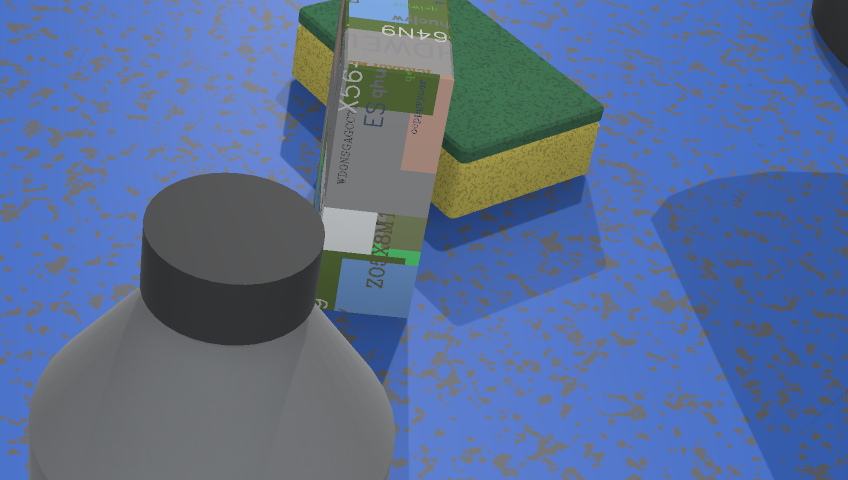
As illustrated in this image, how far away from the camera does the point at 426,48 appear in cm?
42.7

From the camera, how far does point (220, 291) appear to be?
0.813ft

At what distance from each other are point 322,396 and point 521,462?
0.171 meters

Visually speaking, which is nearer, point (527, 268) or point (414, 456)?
point (414, 456)

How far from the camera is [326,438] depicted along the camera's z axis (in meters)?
0.268

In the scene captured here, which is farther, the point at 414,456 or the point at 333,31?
the point at 333,31

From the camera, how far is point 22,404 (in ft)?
1.373

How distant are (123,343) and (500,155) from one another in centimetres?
25.8

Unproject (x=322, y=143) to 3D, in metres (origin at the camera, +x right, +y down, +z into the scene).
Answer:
(-0.032, -0.031, 0.499)

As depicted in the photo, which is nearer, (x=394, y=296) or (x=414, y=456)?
(x=414, y=456)

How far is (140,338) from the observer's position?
0.263m

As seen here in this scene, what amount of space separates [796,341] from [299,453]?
0.265 meters

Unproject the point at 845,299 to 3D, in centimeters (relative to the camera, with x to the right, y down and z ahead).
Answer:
(13.8, 1.9, 51.2)

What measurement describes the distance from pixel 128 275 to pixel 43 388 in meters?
0.188

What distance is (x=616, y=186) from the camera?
0.543 metres

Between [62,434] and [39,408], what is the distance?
1.1cm

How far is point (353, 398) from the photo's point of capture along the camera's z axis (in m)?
0.277

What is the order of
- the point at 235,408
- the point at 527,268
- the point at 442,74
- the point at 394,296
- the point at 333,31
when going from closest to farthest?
the point at 235,408, the point at 442,74, the point at 394,296, the point at 527,268, the point at 333,31

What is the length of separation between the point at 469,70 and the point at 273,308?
29.1cm

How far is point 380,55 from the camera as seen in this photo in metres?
0.421

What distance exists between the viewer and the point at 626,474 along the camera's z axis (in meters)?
0.433

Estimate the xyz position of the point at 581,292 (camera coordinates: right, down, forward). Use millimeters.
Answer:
(50, 17, 494)

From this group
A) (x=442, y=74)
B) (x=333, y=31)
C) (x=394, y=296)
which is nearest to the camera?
(x=442, y=74)
